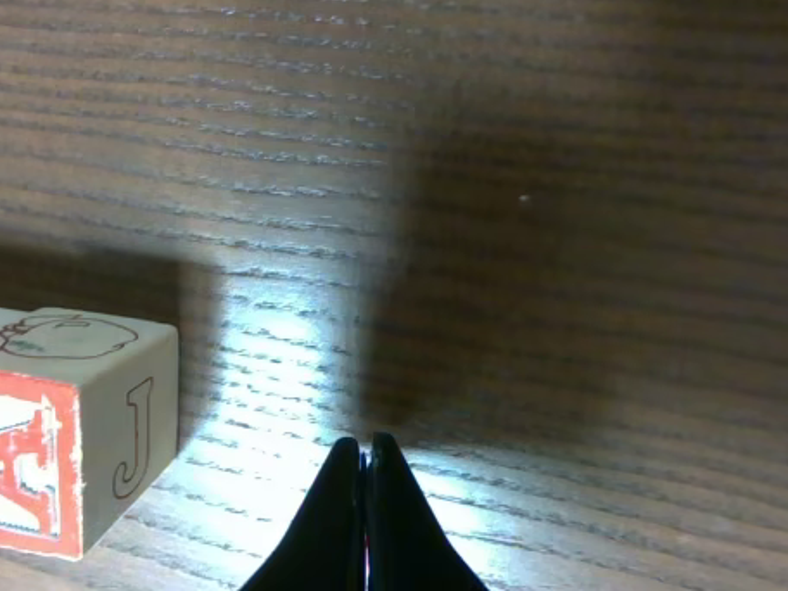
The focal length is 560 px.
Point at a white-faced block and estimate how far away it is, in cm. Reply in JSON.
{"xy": [45, 398], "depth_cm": 8.1}
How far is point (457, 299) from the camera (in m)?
0.096
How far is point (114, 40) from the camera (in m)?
0.098
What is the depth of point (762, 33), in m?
0.080
